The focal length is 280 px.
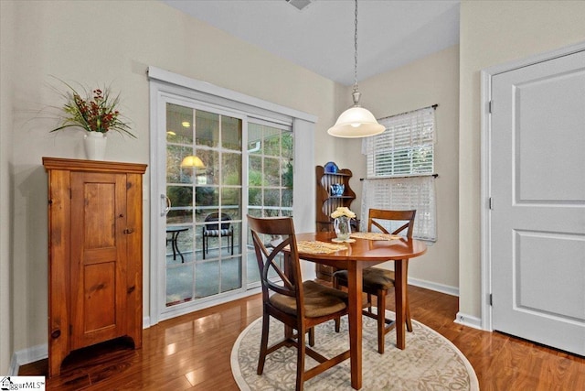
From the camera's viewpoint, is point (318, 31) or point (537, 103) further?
point (318, 31)

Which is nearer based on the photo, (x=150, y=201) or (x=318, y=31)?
(x=150, y=201)

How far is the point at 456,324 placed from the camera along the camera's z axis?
2.53m

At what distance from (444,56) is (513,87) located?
130 centimetres

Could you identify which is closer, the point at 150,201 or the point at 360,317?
the point at 360,317

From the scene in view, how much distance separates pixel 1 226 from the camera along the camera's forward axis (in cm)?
151

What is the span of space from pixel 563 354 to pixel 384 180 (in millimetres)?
2443

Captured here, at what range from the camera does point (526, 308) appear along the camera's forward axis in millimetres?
2250

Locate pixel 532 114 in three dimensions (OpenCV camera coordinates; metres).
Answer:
(1.90, -0.64, 2.24)

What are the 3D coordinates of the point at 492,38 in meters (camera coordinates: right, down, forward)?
(1.73, -1.36, 2.45)

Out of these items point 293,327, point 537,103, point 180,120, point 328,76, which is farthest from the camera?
point 328,76

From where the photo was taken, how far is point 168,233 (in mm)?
2725

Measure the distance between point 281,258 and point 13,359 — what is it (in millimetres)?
2175

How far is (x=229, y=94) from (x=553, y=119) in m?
2.84

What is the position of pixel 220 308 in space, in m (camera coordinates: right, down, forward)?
(-0.74, 1.16, 2.92)

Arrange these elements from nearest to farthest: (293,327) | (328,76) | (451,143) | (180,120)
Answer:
(293,327)
(180,120)
(451,143)
(328,76)

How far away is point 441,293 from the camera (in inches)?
132

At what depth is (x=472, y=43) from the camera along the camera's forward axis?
2564 mm

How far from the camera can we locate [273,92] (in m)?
3.52

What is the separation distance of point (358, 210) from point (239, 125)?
2191 mm

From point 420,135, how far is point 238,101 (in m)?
2.30

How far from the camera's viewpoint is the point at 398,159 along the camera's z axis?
380 cm

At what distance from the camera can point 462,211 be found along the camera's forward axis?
263 centimetres
